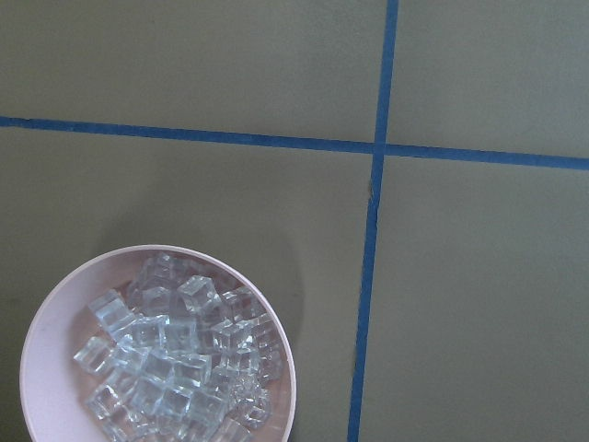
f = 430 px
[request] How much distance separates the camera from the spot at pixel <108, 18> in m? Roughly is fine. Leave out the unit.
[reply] 0.40
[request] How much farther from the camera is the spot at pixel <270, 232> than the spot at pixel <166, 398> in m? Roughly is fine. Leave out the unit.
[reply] 0.06
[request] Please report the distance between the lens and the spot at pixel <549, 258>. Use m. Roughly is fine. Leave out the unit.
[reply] 0.37
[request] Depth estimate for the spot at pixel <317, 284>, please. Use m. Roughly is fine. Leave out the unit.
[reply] 0.39
